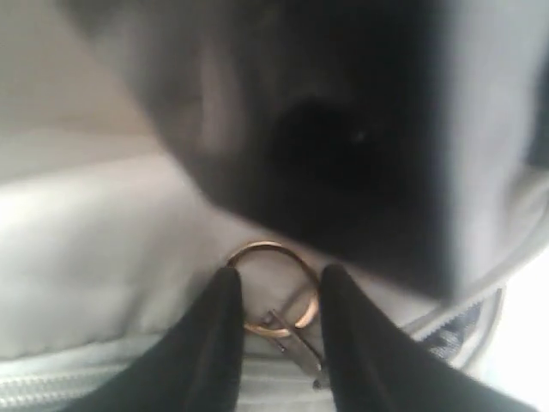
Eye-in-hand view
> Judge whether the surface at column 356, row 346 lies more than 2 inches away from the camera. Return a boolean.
True
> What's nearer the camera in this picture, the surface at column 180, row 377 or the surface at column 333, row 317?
The surface at column 180, row 377 is the nearer one.
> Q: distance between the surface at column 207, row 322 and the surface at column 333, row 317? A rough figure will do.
Around 1 inch, point to point.
